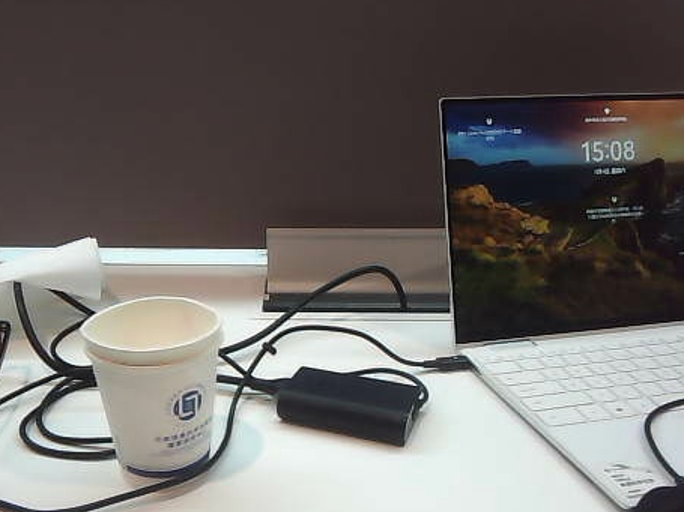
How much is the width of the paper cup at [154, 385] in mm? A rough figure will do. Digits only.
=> 64
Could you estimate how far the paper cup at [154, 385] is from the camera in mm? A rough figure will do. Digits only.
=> 355
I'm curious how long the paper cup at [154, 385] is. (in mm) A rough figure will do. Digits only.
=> 100
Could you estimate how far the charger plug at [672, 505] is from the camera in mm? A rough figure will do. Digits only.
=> 360
